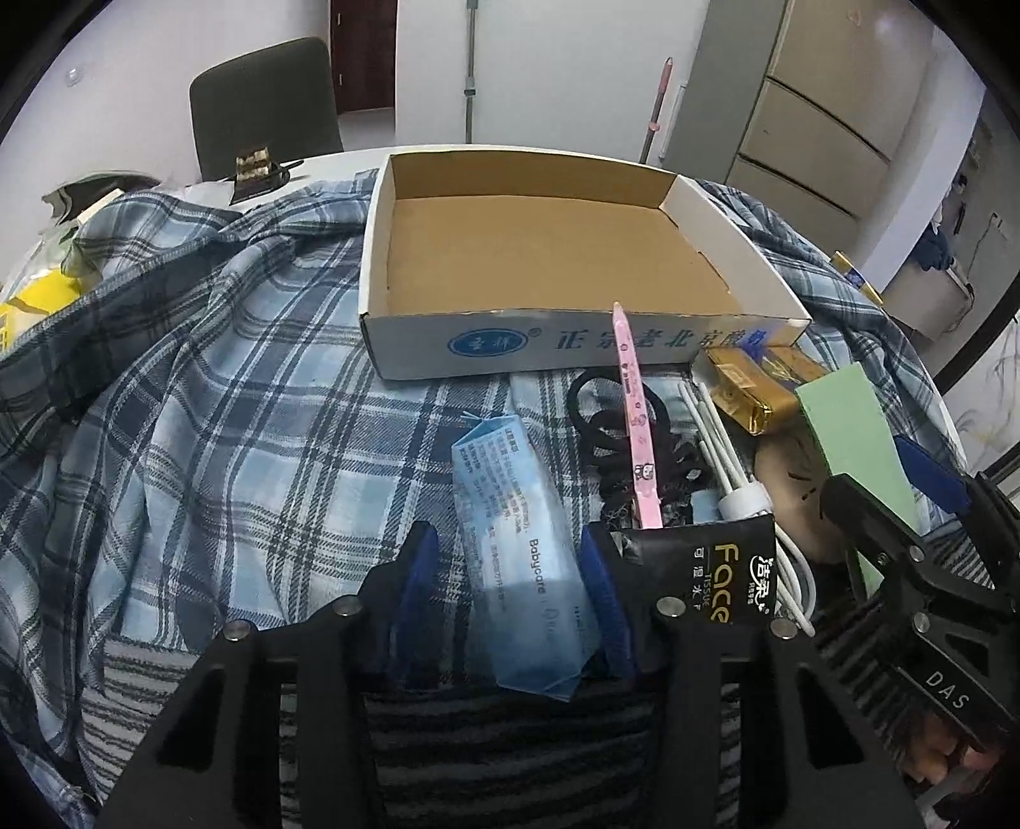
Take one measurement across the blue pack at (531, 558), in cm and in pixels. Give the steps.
Real size ~ 2.9 cm
Edges: (470, 576), (573, 546)
Size in pixels = sqrt((573 - 470)**2 + (576 - 546)**2) = 107 px
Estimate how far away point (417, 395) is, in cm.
16.7
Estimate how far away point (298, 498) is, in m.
0.13
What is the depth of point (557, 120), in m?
1.01
